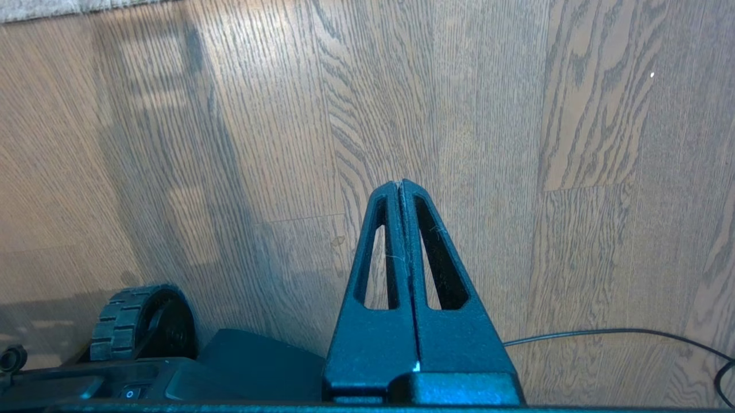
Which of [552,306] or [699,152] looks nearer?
[699,152]

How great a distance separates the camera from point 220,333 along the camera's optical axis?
0.546 meters

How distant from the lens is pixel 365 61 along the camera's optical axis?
41.3cm

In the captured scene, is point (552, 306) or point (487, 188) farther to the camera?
point (552, 306)

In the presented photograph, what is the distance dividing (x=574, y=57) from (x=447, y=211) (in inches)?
8.95

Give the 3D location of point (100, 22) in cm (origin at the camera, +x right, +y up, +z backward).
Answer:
(-29.1, 20.4, -39.9)

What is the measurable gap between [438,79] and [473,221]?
188 millimetres

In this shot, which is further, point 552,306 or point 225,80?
point 552,306

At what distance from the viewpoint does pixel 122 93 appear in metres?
0.430

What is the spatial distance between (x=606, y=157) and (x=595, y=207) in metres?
0.068

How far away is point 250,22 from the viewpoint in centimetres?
39.8

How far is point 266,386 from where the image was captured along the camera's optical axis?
1.531ft

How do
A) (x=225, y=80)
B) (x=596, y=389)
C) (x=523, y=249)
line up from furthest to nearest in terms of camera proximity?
1. (x=596, y=389)
2. (x=523, y=249)
3. (x=225, y=80)

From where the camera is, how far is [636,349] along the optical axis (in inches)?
23.13

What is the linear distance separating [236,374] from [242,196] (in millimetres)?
227

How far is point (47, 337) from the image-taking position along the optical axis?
0.588m

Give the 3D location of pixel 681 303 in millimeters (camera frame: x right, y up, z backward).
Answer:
(470, -139, -553)

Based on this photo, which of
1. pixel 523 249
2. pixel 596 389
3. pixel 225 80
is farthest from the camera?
pixel 596 389

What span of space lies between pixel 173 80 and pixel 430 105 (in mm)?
300

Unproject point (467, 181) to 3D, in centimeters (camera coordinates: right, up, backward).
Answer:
(12.5, 3.6, -46.9)

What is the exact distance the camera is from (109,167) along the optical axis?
18.47 inches

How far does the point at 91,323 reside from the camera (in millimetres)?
576

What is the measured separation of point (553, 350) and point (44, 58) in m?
0.784
